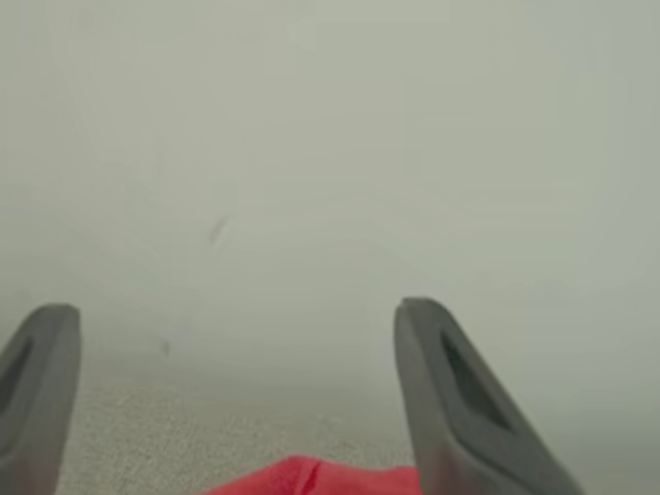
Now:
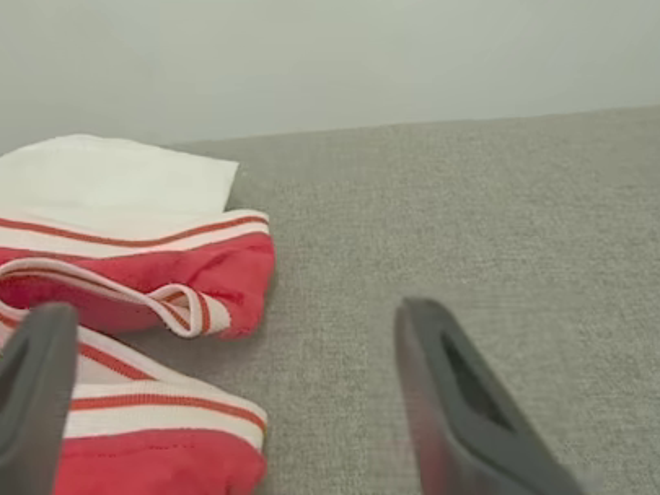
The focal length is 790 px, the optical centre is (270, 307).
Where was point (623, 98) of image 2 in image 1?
out of view
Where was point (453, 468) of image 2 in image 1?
on the gripper
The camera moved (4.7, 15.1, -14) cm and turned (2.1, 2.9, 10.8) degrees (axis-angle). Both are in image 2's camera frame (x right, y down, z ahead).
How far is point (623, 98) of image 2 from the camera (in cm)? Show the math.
Match in image 1: out of view, so can't triangulate
Depth ≈ 54.6 cm
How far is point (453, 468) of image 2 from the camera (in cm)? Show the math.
Match in image 1: it moves with the camera, so can't triangulate
Depth ≈ 8.8 cm
